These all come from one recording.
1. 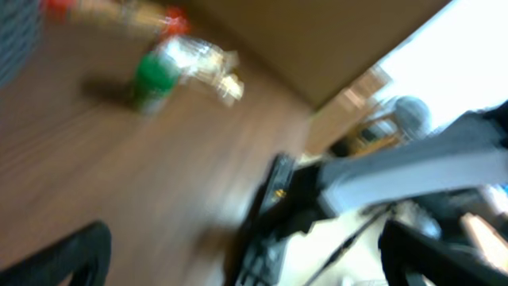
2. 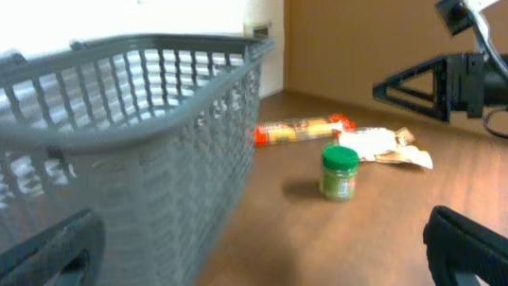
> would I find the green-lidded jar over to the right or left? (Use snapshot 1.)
Left
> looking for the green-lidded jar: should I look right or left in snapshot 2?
Right
